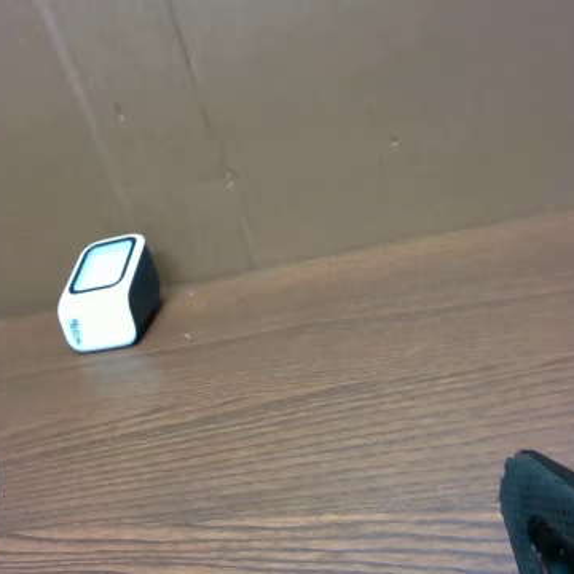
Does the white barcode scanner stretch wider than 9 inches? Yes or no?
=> no
